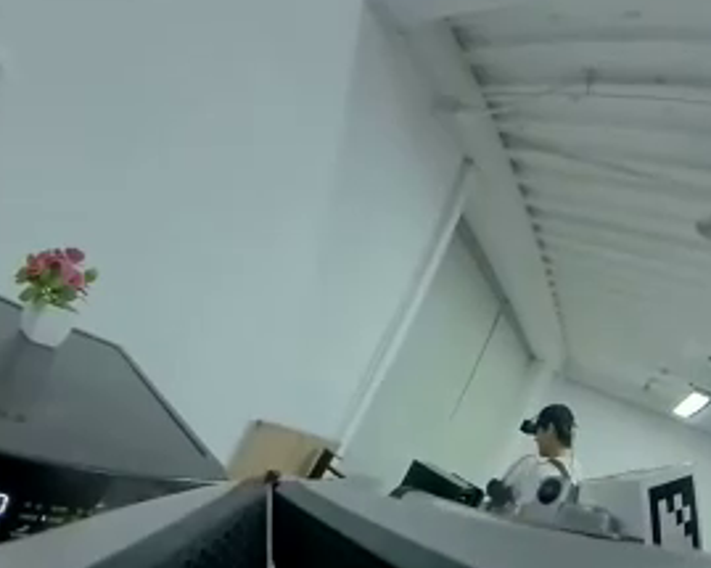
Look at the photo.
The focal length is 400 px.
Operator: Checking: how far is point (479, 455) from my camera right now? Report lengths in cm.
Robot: 472.2 cm, roughly.
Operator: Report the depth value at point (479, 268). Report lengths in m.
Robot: Depth: 3.228 m.
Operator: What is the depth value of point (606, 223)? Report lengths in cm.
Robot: 267.4 cm.
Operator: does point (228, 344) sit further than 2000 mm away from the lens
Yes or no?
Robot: No.
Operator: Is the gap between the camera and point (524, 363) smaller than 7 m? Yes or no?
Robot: Yes.
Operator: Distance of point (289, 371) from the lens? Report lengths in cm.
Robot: Its depth is about 161.5 cm.
